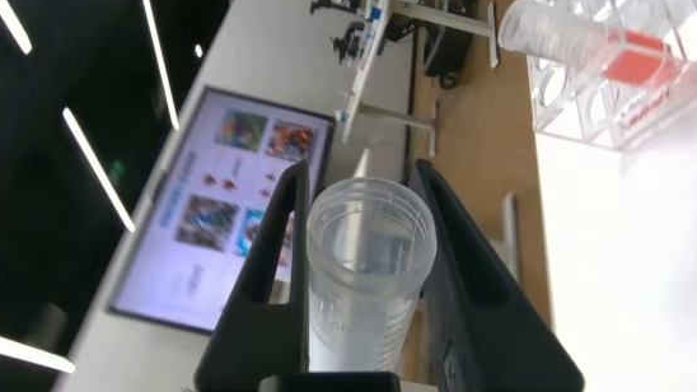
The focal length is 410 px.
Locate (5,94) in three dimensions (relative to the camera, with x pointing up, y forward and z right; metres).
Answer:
(0.764, 2.929, -2.588)

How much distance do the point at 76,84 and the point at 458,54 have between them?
3.282 meters

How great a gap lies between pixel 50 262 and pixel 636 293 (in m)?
4.559

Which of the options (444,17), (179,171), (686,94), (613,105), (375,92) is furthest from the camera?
(375,92)

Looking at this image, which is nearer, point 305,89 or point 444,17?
point 444,17

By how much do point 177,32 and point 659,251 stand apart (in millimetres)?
5306

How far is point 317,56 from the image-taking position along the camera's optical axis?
13.167 feet

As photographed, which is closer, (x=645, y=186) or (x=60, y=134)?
(x=645, y=186)

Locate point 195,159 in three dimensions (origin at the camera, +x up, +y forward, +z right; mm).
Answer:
(278, 3086, -1177)

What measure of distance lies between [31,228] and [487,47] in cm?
391.6

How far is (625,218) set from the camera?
0.978 feet

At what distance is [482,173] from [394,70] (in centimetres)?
258.3

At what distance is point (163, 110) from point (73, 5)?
154.1 centimetres

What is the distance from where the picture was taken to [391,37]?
309.2 cm

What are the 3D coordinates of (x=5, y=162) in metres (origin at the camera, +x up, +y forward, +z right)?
(0.264, 3.042, -2.684)

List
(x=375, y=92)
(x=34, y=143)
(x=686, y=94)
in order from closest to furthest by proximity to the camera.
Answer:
(x=686, y=94) → (x=34, y=143) → (x=375, y=92)

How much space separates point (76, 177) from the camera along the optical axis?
3764 millimetres

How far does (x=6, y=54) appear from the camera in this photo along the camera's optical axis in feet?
9.423

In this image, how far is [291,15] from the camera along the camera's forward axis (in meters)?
4.194

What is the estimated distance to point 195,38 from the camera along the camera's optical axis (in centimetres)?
500.7

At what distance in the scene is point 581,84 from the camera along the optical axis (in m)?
0.269

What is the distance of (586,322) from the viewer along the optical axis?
1.011ft

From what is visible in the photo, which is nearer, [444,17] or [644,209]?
[644,209]
